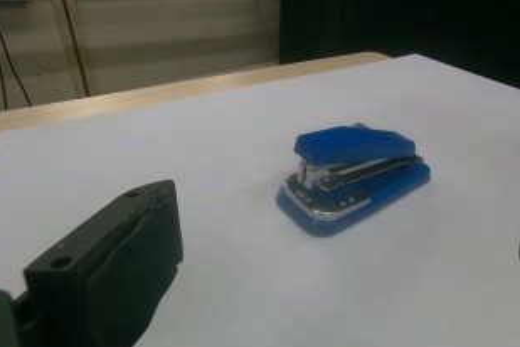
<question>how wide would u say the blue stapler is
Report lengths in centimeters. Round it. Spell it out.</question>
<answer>seven centimetres</answer>
